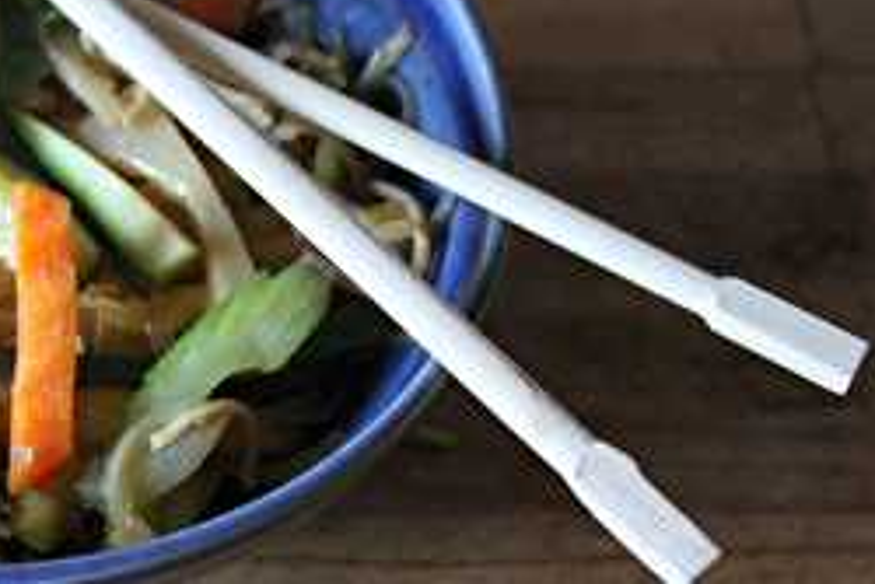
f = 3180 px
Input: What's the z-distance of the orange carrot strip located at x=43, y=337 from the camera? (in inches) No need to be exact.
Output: 18
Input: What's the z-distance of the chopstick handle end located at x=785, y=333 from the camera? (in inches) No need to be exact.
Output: 17
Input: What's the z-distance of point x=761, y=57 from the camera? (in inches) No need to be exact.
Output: 22
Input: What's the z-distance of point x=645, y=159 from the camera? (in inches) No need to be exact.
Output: 22
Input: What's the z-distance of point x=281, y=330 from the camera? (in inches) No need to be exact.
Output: 18
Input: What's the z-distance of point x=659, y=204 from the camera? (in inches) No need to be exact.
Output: 22
